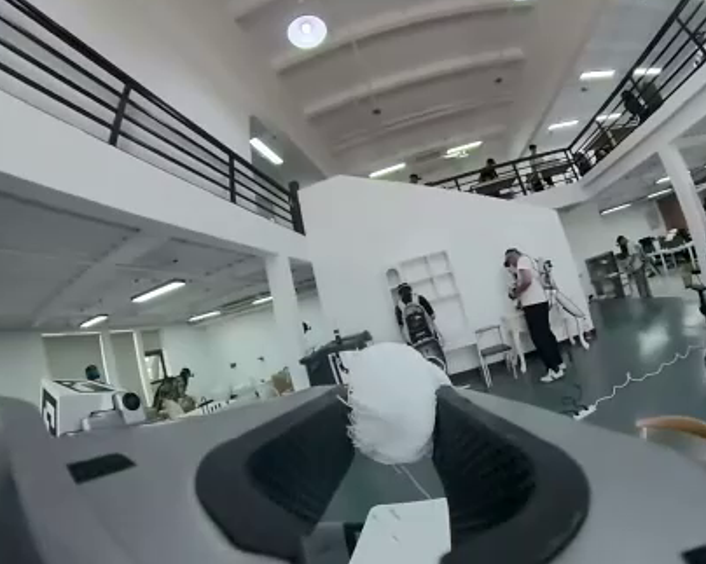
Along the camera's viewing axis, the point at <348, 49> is 4.22 meters out.
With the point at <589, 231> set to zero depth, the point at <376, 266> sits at -1.10 meters.
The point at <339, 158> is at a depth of 7.48 meters.
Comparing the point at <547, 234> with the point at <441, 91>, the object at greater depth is the point at <441, 91>.
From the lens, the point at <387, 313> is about 3.71 meters away.
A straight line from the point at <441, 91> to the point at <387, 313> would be 5.64 meters long.
